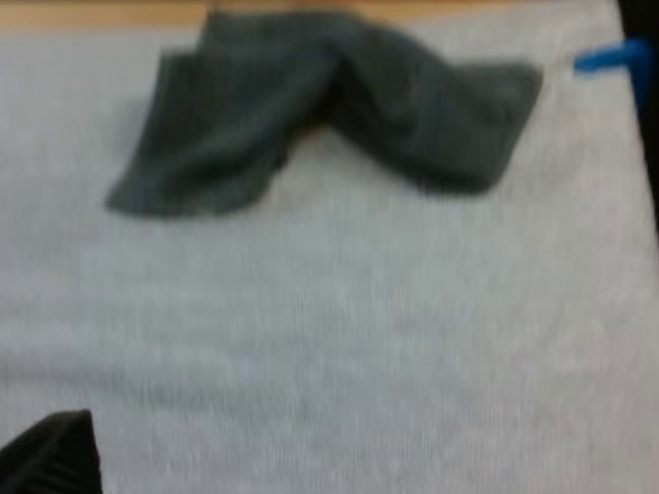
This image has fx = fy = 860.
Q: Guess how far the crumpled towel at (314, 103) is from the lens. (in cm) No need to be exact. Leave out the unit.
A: 56
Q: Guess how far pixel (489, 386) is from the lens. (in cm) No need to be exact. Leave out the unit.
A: 47
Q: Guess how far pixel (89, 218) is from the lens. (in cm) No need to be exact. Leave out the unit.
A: 56
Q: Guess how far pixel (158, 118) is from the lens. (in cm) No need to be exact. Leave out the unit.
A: 57
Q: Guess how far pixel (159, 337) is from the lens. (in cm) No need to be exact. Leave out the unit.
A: 50
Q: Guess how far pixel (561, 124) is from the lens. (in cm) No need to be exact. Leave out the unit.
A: 58
